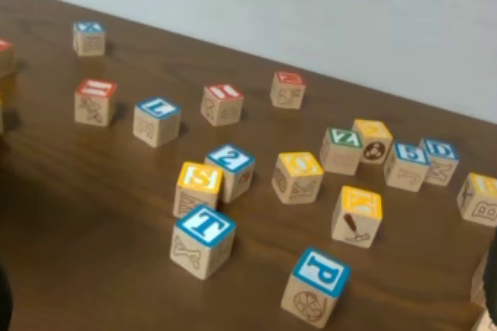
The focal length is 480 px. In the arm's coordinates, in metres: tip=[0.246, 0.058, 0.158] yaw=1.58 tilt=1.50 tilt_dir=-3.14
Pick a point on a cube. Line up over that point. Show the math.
Cube: at (205, 229)
Where the gripper would land: below the image
Error right in the image ≈ -0.006 m
Error up in the image ≈ 0.167 m
Image right, in the arm's axes = (cos(yaw), sin(yaw)) = (cos(1.58), sin(1.58)) = (-0.009, 1.000)
Image up, in the arm's axes = (-sin(yaw), cos(yaw)) = (-1.000, -0.009)
Move = error right · image right + error up · image up = -0.006 · (-0.009, 1.000) + 0.167 · (-1.000, -0.009) = (-0.167, -0.008) m
New position = tip + move = (0.246, 0.058) + (-0.167, -0.008) = (0.079, 0.050) m
Distance to move = √((-0.167)² + (-0.008)²) = 0.167 m
Lined up already (within 0.02 m)? 0.167 ≥ 0.02, so no
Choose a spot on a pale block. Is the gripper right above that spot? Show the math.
Pale block: at (486, 199)
Where the gripper would land: below the image
Error right in the image ≈ 0.226 m
Error up in the image ≈ 0.259 m
Image right, in the arm's axes = (cos(yaw), sin(yaw)) = (cos(1.58), sin(1.58)) = (-0.009, 1.000)
Image up, in the arm's axes = (-sin(yaw), cos(yaw)) = (-1.000, -0.009)
Move = error right · image right + error up · image up = 0.226 · (-0.009, 1.000) + 0.259 · (-1.000, -0.009) = (-0.261, 0.224) m
New position = tip + move = (0.246, 0.058) + (-0.261, 0.224) = (-0.015, 0.282) m
Distance to move = √((-0.261)² + 0.224²) = 0.344 m
Lined up (within 0.02 m)? 0.344 ≥ 0.02, so no
